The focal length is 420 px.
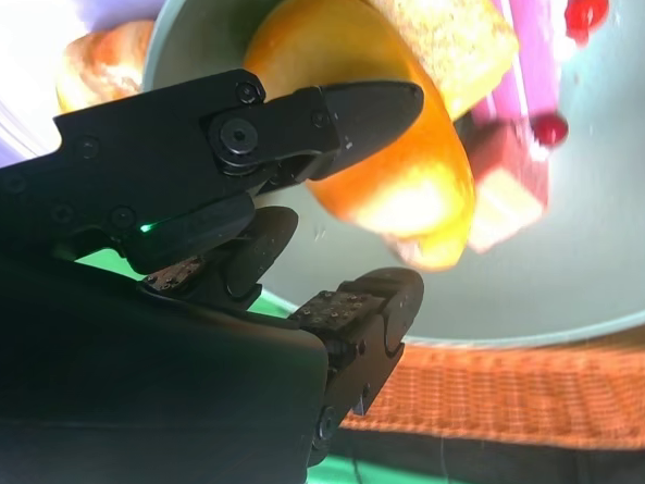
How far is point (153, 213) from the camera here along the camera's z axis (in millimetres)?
70

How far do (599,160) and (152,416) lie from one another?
21.5 centimetres

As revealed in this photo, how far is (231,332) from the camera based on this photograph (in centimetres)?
6.3

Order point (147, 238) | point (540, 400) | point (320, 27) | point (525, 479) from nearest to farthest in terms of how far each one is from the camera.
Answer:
point (147, 238)
point (320, 27)
point (540, 400)
point (525, 479)

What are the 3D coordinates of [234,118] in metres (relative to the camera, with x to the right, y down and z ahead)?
(-0.016, -0.022, 0.076)

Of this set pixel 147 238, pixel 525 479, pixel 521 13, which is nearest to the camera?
pixel 147 238

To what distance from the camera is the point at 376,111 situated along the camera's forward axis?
0.09m

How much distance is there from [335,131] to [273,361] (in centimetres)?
4.7

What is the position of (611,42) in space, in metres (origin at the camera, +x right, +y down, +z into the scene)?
(0.119, -0.082, 0.171)

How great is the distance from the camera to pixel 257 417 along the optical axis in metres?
0.06

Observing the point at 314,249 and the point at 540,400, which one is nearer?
the point at 314,249

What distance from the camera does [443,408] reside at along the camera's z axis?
37.8cm

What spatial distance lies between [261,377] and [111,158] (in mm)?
42

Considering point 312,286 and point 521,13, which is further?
point 312,286

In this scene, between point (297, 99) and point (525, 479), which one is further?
point (525, 479)

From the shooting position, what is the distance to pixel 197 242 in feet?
0.24

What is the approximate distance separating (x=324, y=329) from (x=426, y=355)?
0.33 meters

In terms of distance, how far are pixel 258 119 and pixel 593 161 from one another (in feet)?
0.60

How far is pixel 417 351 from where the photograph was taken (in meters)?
0.40

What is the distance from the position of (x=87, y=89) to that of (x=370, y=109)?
0.496 ft

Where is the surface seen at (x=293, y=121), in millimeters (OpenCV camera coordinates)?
(-6, -23, 81)

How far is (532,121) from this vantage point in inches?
7.72

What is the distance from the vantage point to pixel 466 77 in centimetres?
14.7
